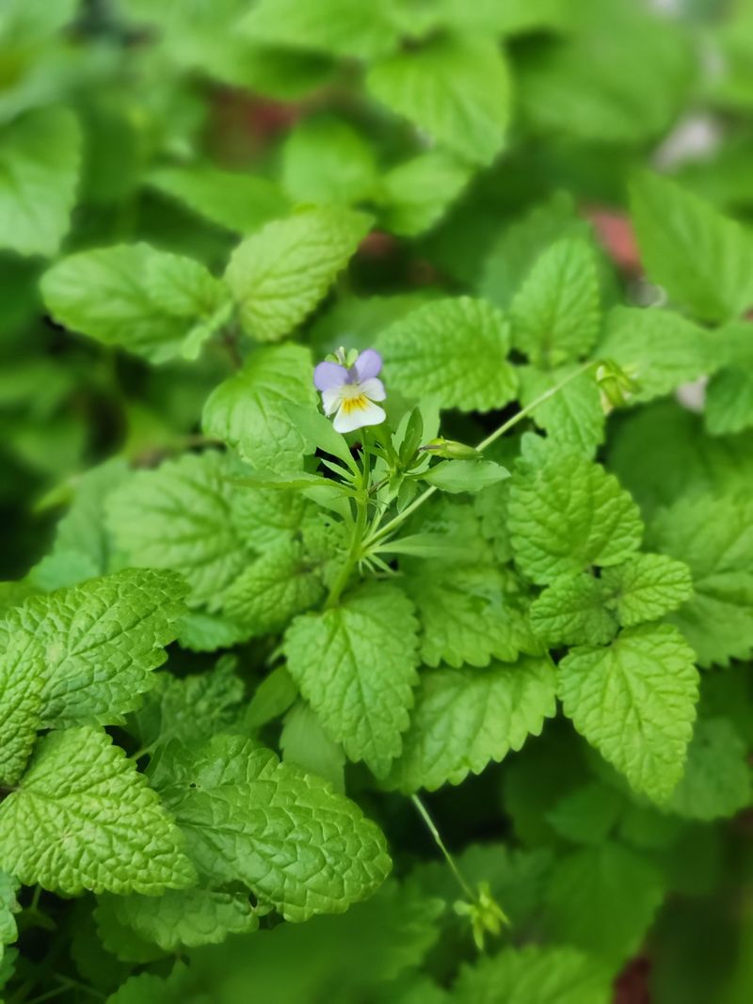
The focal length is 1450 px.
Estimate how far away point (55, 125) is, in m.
0.448
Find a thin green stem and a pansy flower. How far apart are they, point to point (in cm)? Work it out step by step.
Thin green stem: at (444, 849), depth ≈ 35.0 cm
Pansy flower: at (351, 390), depth ≈ 31.8 cm
Gap across the image ≈ 11.0 cm
Depth gap = 35.0 − 31.8 = 3.2 cm
Distance = √(gap across the image² + depth gap²) = √(11.0² + 3.2²) = 11.5 cm
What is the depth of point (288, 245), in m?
0.370
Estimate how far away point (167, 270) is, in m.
0.372
